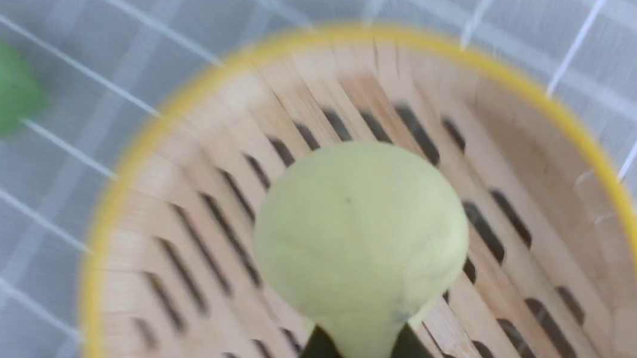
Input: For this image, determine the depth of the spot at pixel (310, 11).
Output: 282 mm
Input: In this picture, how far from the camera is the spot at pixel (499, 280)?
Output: 243 mm
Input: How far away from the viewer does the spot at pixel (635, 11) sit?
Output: 269 mm
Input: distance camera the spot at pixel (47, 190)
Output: 287 mm
